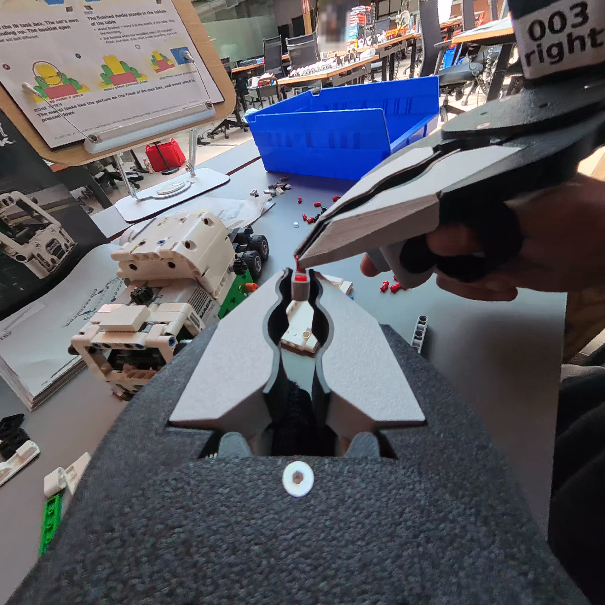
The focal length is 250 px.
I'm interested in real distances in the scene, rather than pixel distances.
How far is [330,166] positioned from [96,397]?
0.45m

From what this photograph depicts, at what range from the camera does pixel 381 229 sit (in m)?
0.11

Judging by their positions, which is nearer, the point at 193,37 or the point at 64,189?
the point at 64,189

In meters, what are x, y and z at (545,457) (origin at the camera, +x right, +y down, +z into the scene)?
(0.133, 0.085, 0.139)

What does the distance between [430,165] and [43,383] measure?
33.9cm

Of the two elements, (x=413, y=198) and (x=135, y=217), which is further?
(x=135, y=217)

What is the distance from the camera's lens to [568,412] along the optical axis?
20.3 centimetres

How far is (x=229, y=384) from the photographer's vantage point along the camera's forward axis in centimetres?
7.3

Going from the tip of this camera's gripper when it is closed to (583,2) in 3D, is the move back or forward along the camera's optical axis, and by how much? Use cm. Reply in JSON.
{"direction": "back", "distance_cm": 4.9}

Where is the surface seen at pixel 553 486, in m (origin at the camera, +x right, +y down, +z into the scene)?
(0.137, 0.101, 0.139)

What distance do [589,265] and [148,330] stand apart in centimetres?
26.0

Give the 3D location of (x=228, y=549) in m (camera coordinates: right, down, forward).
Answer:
(-0.012, 0.040, 0.041)

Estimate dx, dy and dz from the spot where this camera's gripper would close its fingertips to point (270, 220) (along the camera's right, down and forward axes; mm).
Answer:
(-48, -110, 235)

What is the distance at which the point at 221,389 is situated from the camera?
0.235 feet

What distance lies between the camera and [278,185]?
47.0cm

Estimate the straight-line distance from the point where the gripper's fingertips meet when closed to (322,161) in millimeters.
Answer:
378

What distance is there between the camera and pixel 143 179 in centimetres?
344.7

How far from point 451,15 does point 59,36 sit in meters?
6.62

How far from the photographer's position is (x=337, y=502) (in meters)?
0.05

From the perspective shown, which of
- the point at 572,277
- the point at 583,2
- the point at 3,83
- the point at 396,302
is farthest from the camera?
the point at 3,83

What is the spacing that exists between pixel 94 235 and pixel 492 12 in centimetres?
553.3

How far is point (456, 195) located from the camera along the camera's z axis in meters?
0.10

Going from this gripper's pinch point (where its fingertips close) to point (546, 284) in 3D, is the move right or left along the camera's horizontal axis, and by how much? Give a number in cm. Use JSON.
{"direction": "right", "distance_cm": 15.8}

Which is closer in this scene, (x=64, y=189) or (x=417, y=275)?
(x=417, y=275)

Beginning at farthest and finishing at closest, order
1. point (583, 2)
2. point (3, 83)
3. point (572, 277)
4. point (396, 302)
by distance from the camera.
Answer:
point (3, 83)
point (396, 302)
point (572, 277)
point (583, 2)

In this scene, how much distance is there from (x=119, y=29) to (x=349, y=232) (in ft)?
1.84

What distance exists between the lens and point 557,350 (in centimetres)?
17.8
